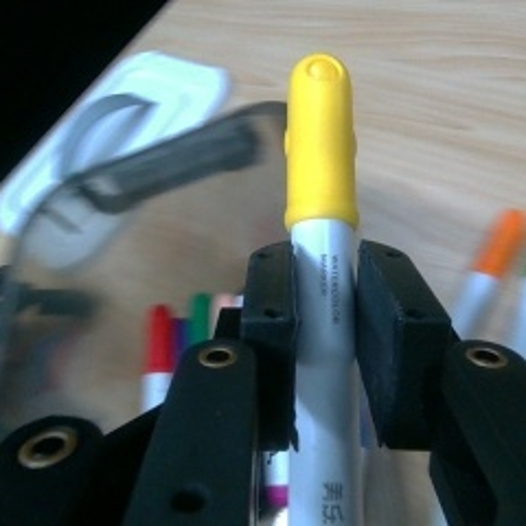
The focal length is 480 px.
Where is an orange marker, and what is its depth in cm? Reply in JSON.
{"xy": [509, 233], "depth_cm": 26.6}
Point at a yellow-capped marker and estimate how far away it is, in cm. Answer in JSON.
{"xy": [318, 136], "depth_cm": 12.3}
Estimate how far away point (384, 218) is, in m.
0.316
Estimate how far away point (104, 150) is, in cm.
44.6
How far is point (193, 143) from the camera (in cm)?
22.9
